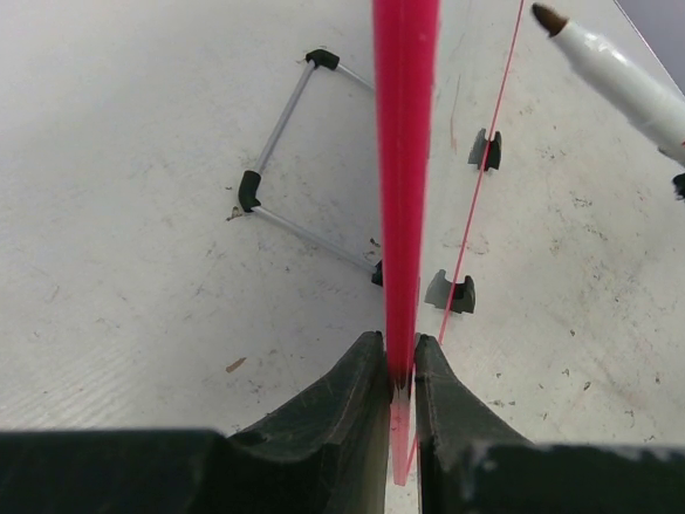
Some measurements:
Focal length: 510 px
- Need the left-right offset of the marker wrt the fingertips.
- 54 millimeters right or so.
